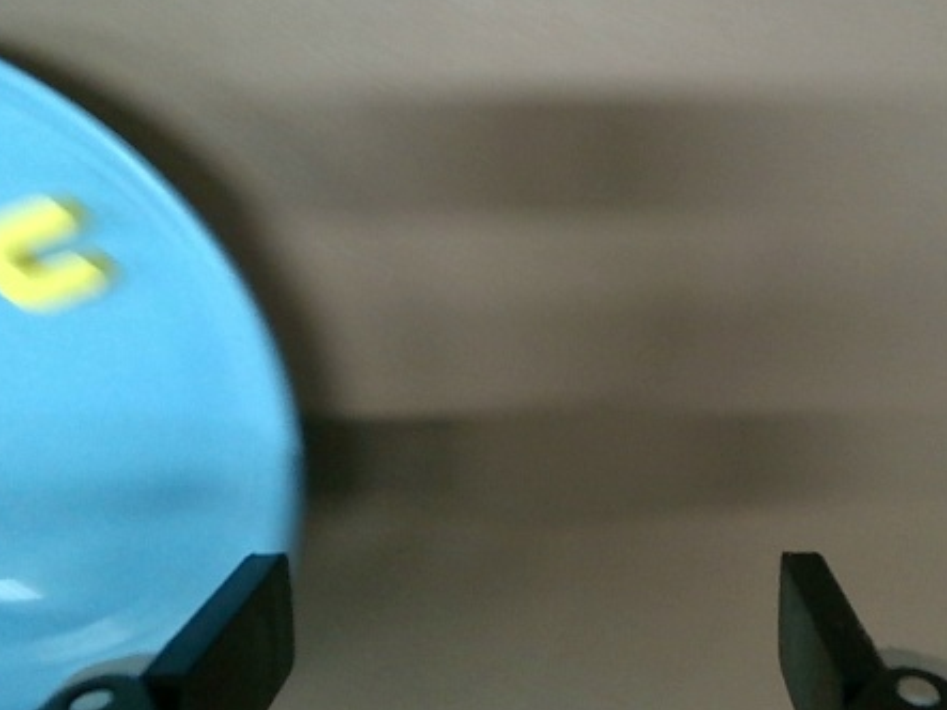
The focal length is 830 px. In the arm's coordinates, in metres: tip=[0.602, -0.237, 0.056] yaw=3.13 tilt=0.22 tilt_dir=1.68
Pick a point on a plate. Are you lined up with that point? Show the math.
Plate: at (101, 441)
Spot straight below the gripper: (545, 415)
Offset right in the image ≈ -0.117 m
Offset up in the image ≈ 0.001 m
Image right, in the arm's axes = (cos(yaw), sin(yaw)) = (cos(3.13), sin(3.13)) = (-1.000, 0.012)
Image up, in the arm's axes = (-sin(yaw), cos(yaw)) = (-0.012, -1.000)
Move = offset right × image right + offset up × image up = -0.117 × (-1.000, 0.012) + 0.001 × (-0.012, -1.000) = (0.117, -0.002) m
New position = tip + move = (0.602, -0.237) + (0.117, -0.002) = (0.719, -0.239) m
Length of the move = √(0.117² + (-0.002)²) = 0.117 m
Lined up (within 0.02 m)? 0.117 ≥ 0.02, so no
